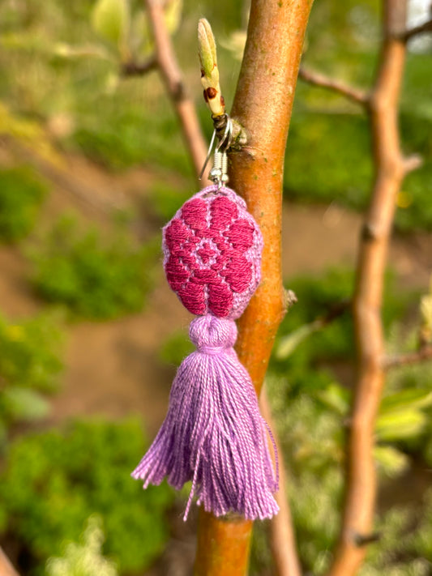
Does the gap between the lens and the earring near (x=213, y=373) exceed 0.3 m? No
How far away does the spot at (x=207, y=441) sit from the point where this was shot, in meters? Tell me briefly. Close to 0.15 m.
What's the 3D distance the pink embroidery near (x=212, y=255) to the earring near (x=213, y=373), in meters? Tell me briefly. ~0.02 m
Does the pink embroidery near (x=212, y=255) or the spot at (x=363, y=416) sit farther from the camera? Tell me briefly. The spot at (x=363, y=416) is further away.
